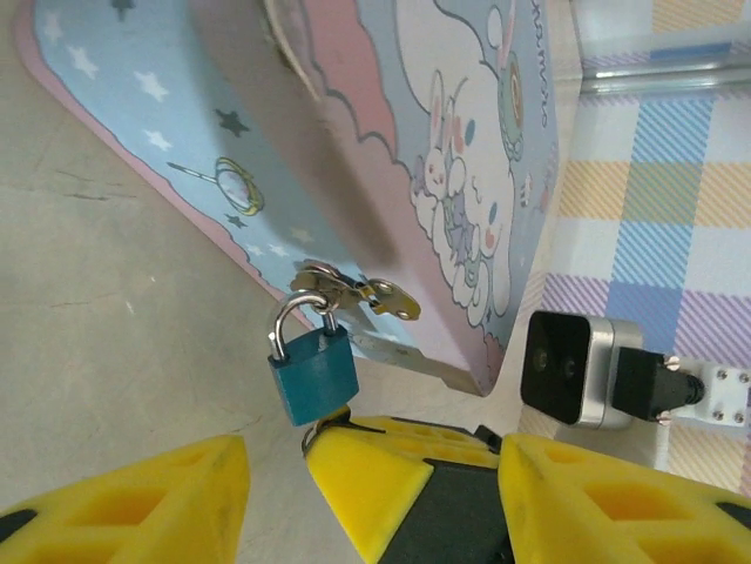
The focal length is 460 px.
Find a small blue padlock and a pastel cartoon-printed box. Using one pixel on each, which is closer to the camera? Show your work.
Small blue padlock: pixel (313, 364), depth ≈ 13.5 cm
Pastel cartoon-printed box: pixel (373, 140), depth ≈ 9.2 cm
Comparison: 9.2 < 13.5
Closer to the camera: pastel cartoon-printed box
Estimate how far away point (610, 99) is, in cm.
68.4
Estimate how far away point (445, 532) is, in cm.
13.7
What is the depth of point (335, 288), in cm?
13.2
